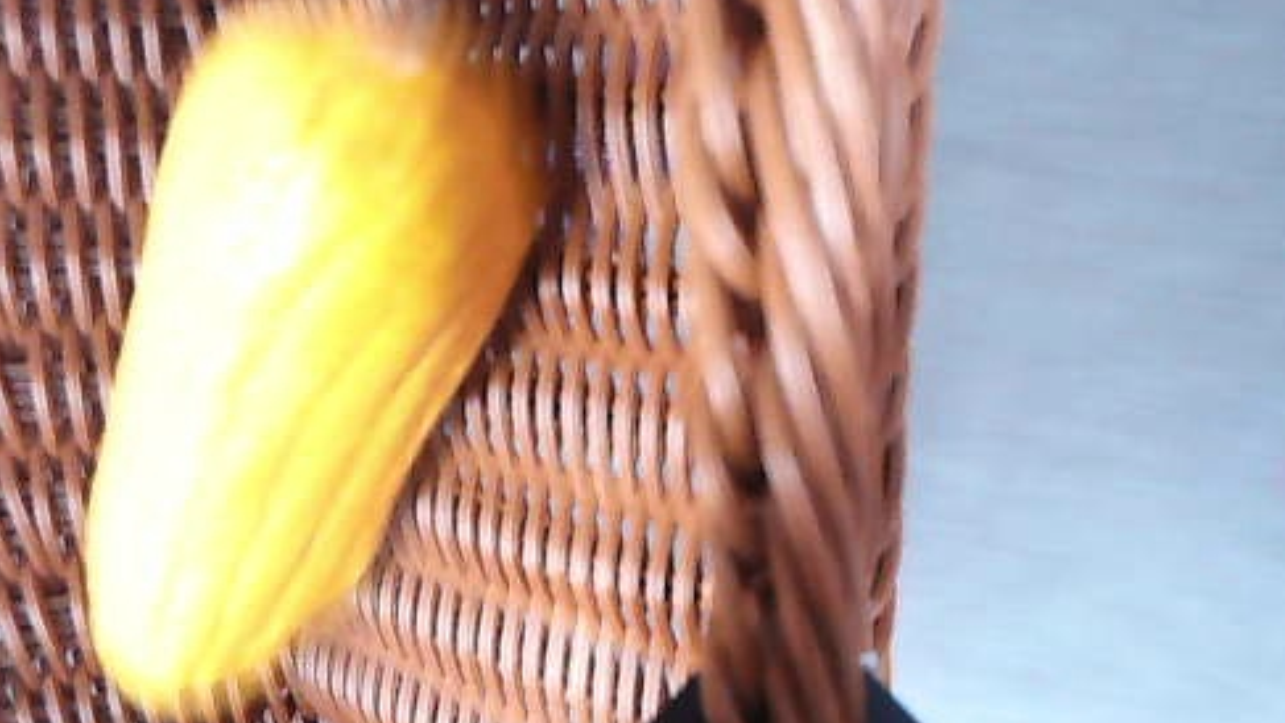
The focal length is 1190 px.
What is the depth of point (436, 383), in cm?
19.1
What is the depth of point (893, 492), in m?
0.170
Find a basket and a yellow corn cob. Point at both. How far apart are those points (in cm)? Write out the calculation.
Basket: pixel (650, 502), depth ≈ 18.0 cm
Yellow corn cob: pixel (344, 207), depth ≈ 17.3 cm
Offset across the image ≈ 6.1 cm
Depth offset = 18.0 - 17.3 = 0.7 cm
Distance = √(offset across the image² + depth offset²) = √(6.1² + 0.7²) = 6.1 cm
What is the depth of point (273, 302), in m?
0.176
